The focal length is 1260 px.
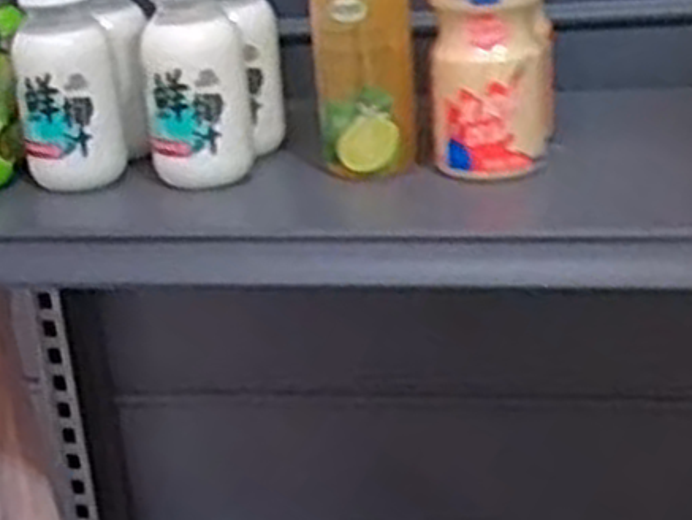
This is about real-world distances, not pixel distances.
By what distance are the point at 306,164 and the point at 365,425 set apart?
0.379 m

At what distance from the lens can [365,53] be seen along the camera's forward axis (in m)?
0.710

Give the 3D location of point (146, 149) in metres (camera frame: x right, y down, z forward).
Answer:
(-0.122, -0.067, 0.766)

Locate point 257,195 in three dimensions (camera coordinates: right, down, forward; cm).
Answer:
(-5.2, -3.8, 73.8)

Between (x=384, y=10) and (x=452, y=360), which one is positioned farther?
(x=452, y=360)

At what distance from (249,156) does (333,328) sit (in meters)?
0.343

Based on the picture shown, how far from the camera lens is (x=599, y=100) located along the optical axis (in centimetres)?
82.8

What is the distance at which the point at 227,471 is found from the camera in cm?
110.6

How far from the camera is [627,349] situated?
1.047 metres

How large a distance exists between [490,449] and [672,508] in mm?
162

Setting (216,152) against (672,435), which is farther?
(672,435)

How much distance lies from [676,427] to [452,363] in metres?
0.196

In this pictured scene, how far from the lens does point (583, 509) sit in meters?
1.082

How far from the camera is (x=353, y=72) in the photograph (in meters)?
0.714

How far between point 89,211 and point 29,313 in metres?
0.303

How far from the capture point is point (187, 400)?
1085 millimetres

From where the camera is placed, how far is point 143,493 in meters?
1.107

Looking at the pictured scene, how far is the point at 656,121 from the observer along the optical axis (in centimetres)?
84.9

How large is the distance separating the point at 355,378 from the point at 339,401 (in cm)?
2.5

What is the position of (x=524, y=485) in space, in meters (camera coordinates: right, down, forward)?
(0.154, 0.195, 1.085)
